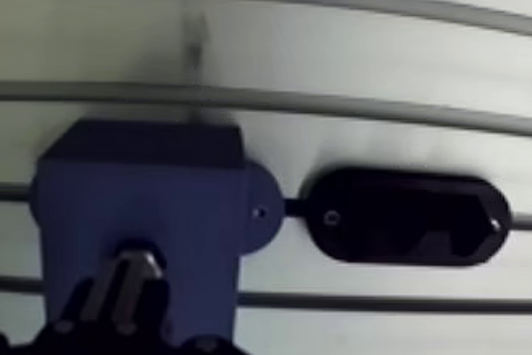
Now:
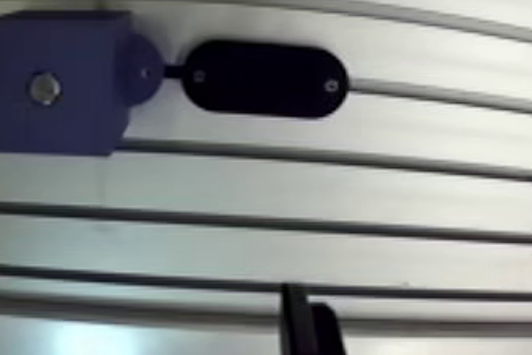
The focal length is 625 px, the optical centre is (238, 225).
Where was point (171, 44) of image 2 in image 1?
[290, 170]
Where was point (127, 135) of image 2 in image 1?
[226, 285]
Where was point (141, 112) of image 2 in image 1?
[252, 261]
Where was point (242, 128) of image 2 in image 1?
[373, 276]
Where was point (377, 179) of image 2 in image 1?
[520, 325]
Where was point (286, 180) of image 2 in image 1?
[419, 334]
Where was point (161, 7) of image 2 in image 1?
[275, 120]
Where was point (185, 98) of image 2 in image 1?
[311, 243]
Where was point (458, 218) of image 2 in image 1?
out of view
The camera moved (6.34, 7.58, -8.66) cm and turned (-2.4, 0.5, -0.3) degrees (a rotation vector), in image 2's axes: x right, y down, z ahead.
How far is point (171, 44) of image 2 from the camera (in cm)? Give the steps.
Same point in image 1: (290, 170)
Lens distortion: too large to triangulate
Estimated depth ≈ 37.7 cm
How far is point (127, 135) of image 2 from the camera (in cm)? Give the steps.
Same point in image 1: (226, 285)
Lens distortion: small
With the camera's turn undone = (226, 285) rotated by (2.4, -0.5, 0.3) degrees = (220, 259)
Parallax in y = 259 − 135 = 124 px
Pixels from centre = 259 − 225 = 34 px
Depth = (focal length × move down − pixels from centre × move ahead) ÷ parallax = (625 × 7.58 − 34 × (-8.66)) ÷ 124 = (4737.5 − (-294.44)) ÷ 124 = 5031.94 ÷ 124 = 40.6 cm
